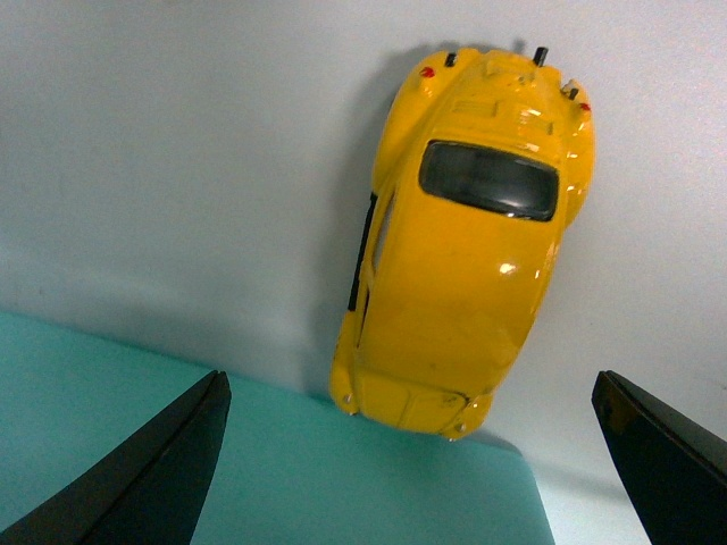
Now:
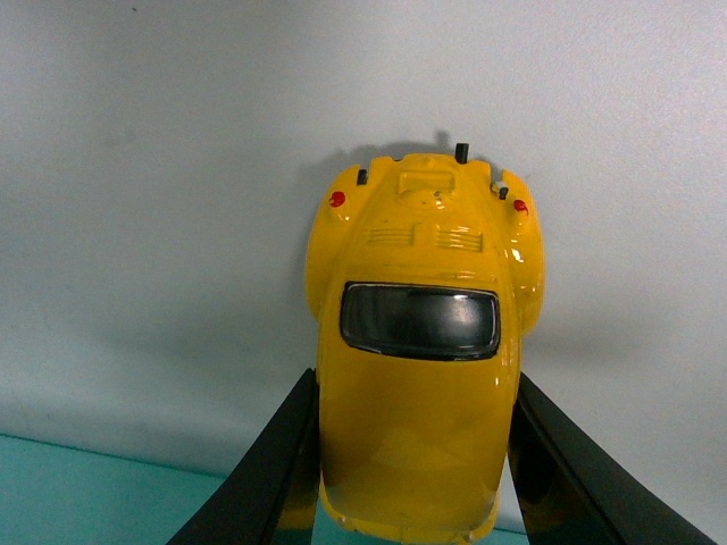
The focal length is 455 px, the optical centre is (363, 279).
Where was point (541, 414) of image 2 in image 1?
on the gripper
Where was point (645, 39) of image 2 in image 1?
out of view
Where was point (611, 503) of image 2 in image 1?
on the gripper
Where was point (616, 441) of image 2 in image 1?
[597, 364]
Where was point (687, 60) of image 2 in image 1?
out of view
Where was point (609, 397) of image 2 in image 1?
[600, 322]
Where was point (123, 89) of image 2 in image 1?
out of view
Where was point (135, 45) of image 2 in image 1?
out of view
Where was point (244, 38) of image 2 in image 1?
out of view
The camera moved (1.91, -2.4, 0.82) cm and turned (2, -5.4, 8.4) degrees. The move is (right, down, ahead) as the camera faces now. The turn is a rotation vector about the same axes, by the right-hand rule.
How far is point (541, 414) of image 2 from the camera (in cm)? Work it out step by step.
Same point in image 1: it moves with the camera, so can't triangulate
Estimated depth: about 8.0 cm
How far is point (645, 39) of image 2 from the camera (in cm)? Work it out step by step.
Same point in image 1: out of view, so can't triangulate
Estimated depth: about 7.7 cm
